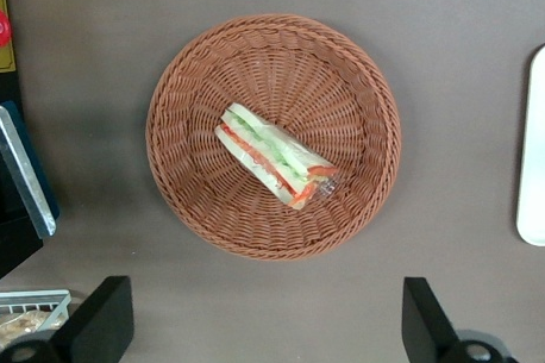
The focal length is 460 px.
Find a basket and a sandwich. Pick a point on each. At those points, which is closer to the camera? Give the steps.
Basket: pixel (188, 188), depth ≈ 57.1 cm
Sandwich: pixel (275, 157), depth ≈ 48.8 cm
Comparison: 48.8 < 57.1
Closer to the camera: sandwich
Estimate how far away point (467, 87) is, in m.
0.56
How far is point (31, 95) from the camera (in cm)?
57.8
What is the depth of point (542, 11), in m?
0.54
